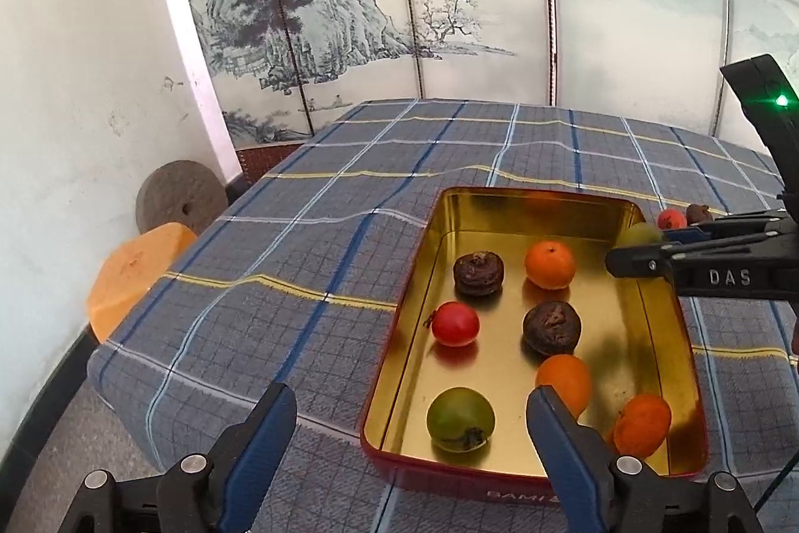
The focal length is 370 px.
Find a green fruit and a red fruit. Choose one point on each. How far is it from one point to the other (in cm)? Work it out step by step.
Green fruit: pixel (461, 419), depth ≈ 18.0 cm
Red fruit: pixel (455, 324), depth ≈ 23.6 cm
Difference in the image plane ≈ 4.4 cm
Depth difference = 23.6 - 18.0 = 5.6 cm
Distance = √(difference in the image plane² + depth difference²) = √(4.4² + 5.6²) = 7.1 cm
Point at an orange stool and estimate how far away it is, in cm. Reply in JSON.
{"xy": [135, 282], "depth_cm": 65.7}
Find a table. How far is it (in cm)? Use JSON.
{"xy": [300, 267], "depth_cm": 32.4}
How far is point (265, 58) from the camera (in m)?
1.214
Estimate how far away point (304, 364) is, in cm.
25.9
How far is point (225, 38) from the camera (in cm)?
116.5
